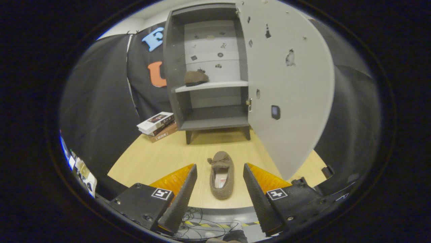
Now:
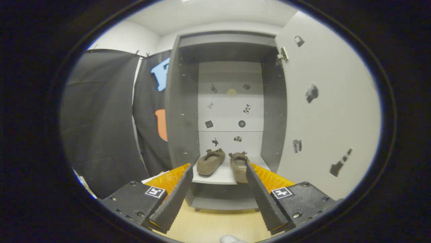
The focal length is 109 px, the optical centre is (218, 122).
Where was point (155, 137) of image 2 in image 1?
[148, 87]
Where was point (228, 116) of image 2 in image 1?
[208, 51]
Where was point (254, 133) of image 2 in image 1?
[231, 61]
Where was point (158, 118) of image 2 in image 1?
[150, 70]
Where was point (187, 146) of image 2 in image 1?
[177, 68]
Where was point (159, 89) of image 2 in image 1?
[150, 50]
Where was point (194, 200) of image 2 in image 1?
[183, 123]
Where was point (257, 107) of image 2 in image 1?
[232, 44]
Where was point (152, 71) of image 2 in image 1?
[143, 39]
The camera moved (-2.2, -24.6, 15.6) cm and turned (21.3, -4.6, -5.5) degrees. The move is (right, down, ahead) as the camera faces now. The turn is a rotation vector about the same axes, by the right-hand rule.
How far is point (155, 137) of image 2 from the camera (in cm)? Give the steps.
In image 1: (148, 87)
Lens distortion: too large to triangulate
Estimated depth: about 77.2 cm
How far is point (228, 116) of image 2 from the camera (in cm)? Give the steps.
In image 1: (208, 51)
Lens distortion: too large to triangulate
Estimated depth: about 54.2 cm
